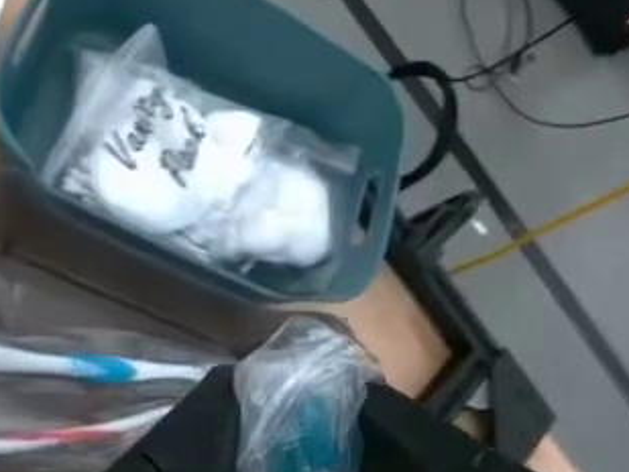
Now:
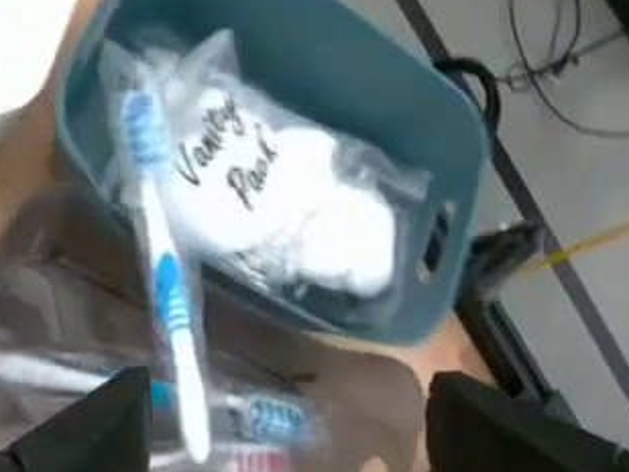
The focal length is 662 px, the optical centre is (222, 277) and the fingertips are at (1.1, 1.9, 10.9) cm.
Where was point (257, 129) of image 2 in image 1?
[183, 112]
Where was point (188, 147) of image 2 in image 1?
[122, 134]
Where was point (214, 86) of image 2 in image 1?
[145, 78]
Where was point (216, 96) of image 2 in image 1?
[146, 86]
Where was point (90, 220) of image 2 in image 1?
[35, 209]
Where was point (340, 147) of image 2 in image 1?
[267, 125]
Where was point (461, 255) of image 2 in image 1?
[389, 213]
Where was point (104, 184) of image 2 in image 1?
[47, 174]
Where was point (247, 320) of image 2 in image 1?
[198, 296]
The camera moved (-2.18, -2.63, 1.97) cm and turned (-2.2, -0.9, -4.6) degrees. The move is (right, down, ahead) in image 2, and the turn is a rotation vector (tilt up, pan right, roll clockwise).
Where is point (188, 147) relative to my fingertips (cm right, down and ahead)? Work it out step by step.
Same point in image 1: (122, 134)
Lens distortion: small
Without the rotation = (122, 134) rotated by (2.2, 0.9, 4.6) degrees = (145, 100)
Shift in y = 100 - 147 = -47 px
Pixels from centre = 100 - 277 = -177 px
Depth = (focal length * move down - pixels from centre * move ahead) / shift = (662 * (-2.63) - (-177) * 1.97) / (-47) = (-1741.06 - (-348.69)) / (-47) = -1392.37 / (-47) = 29.6 cm
Right of the camera = (x - centre x) * depth / focal length = (188 - 222) * 29.6 / 662 = -1.5 cm
Down from the camera = (y - centre y) * depth / focal length = (147 - 277) * 29.6 / 662 = -5.8 cm
From the fingertips = (right, down, depth) - fingertips = (-1.5, -5.8, 29.6) - (1.1, 1.9, 10.9) = (-2.6, -7.7, 18.7) cm
If I closed now, would that point be between the fingertips? no
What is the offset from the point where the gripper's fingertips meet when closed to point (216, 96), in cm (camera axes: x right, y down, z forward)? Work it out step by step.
Same point in image 1: (146, 86)
Lens distortion: small
Without the rotation = (146, 86) rotated by (2.2, 0.9, 4.6) degrees = (172, 53)
Shift in x = 172 - 216 = -44 px
Pixels from centre = 172 - 222 = -50 px
Depth = (focal length * move right - pixels from centre * move ahead) / shift = (662 * (-2.18) - (-50) * 1.97) / (-44) = (-1443.16 - (-98.5)) / (-44) = -1344.66 / (-44) = 30.6 cm
Right of the camera = (x - centre x) * depth / focal length = (216 - 222) * 30.6 / 662 = -0.3 cm
Down from the camera = (y - centre y) * depth / focal length = (96 - 277) * 30.6 / 662 = -8.4 cm
From the fingertips = (right, down, depth) - fingertips = (-0.3, -8.4, 30.6) - (1.1, 1.9, 10.9) = (-1.4, -10.3, 19.7) cm
If I closed now, would that point be between the fingertips? no
